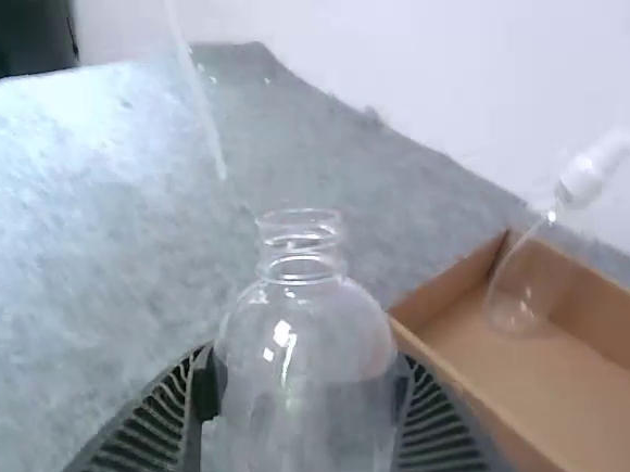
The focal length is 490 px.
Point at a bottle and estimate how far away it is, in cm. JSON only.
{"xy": [330, 428], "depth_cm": 11.7}
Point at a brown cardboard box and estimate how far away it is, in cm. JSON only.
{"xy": [553, 393], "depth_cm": 30.6}
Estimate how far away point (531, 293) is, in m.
0.338
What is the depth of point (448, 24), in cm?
46.9
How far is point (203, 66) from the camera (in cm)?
61.5
